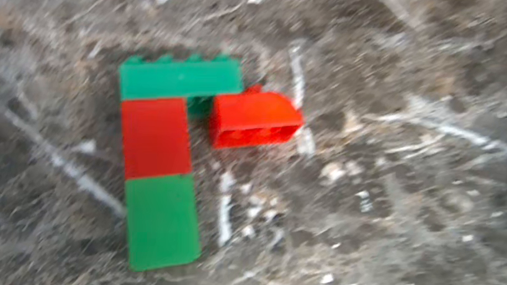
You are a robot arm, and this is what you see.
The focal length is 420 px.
- the green brick at (162, 208) physical width: 3.2 cm
